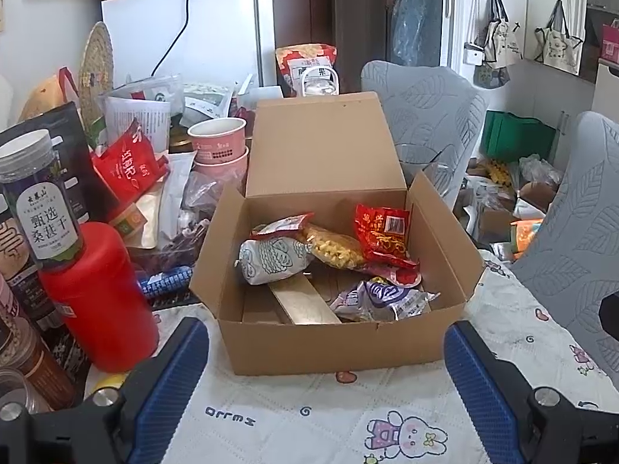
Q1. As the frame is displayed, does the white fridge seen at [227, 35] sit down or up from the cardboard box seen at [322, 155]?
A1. Up

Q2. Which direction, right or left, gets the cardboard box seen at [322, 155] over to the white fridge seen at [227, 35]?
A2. Left

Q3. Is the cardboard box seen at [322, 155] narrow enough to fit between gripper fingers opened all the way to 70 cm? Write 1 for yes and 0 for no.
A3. 1

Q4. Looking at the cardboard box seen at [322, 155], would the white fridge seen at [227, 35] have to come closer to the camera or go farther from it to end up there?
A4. Closer

